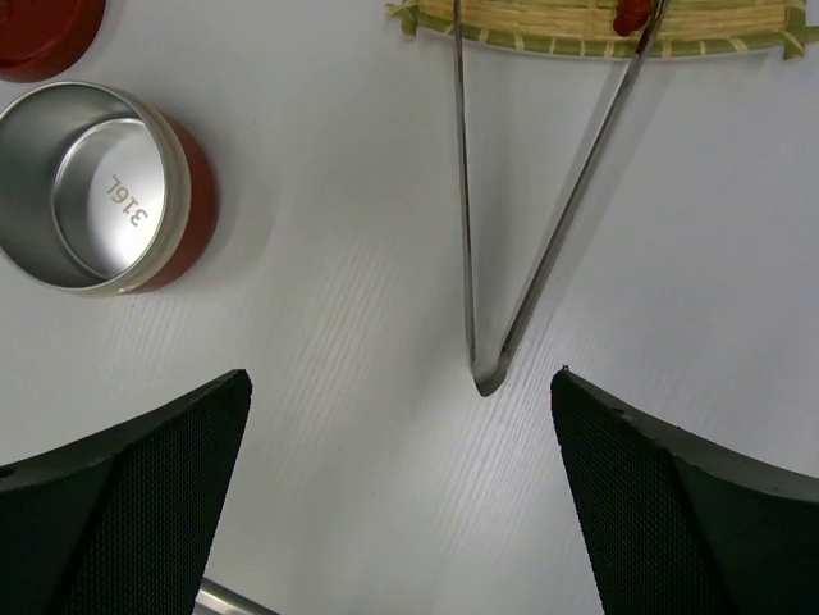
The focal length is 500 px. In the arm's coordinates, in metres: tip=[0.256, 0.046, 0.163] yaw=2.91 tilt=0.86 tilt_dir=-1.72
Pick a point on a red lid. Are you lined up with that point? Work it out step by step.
Red lid: at (46, 35)
Going straight down, the gripper lands at: (423, 340)
Gap right in the image ≈ -0.235 m
Gap up in the image ≈ 0.186 m
Image right, in the arm's axes = (cos(yaw), sin(yaw)) = (cos(2.91), sin(2.91)) = (-0.973, 0.230)
Image up, in the arm's axes = (-sin(yaw), cos(yaw)) = (-0.230, -0.973)
Move = gap right · image right + gap up · image up = -0.235 · (-0.973, 0.230) + 0.186 · (-0.230, -0.973) = (0.186, -0.235) m
Target = tip + move = (0.256, 0.046) + (0.186, -0.235) = (0.442, -0.189) m
Distance to move = √(0.186² + (-0.235)²) = 0.300 m
Lined up (within 0.02 m)? 0.300 ≥ 0.02, so no
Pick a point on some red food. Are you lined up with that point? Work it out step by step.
Red food: at (627, 24)
Going straight down, the gripper lands at: (423, 340)
Gap right in the image ≈ 0.109 m
Gap up in the image ≈ 0.173 m
Image right, in the arm's axes = (cos(yaw), sin(yaw)) = (cos(2.91), sin(2.91)) = (-0.973, 0.230)
Image up, in the arm's axes = (-sin(yaw), cos(yaw)) = (-0.230, -0.973)
Move = gap right · image right + gap up · image up = 0.109 · (-0.973, 0.230) + 0.173 · (-0.230, -0.973) = (-0.146, -0.143) m
Target = tip + move = (0.256, 0.046) + (-0.146, -0.143) = (0.110, -0.097) m
Distance to move = √((-0.146)² + (-0.143)²) = 0.204 m
Lined up (within 0.02 m)? 0.204 ≥ 0.02, so no
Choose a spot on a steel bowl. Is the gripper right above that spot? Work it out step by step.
Steel bowl: at (109, 188)
Going straight down, the gripper lands at: (423, 340)
Gap right in the image ≈ -0.200 m
Gap up in the image ≈ 0.093 m
Image right, in the arm's axes = (cos(yaw), sin(yaw)) = (cos(2.91), sin(2.91)) = (-0.973, 0.230)
Image up, in the arm's axes = (-sin(yaw), cos(yaw)) = (-0.230, -0.973)
Move = gap right · image right + gap up · image up = -0.200 · (-0.973, 0.230) + 0.093 · (-0.230, -0.973) = (0.173, -0.136) m
Target = tip + move = (0.256, 0.046) + (0.173, -0.136) = (0.429, -0.090) m
Distance to move = √(0.173² + (-0.136)²) = 0.220 m
Lined up (within 0.02 m)? 0.220 ≥ 0.02, so no
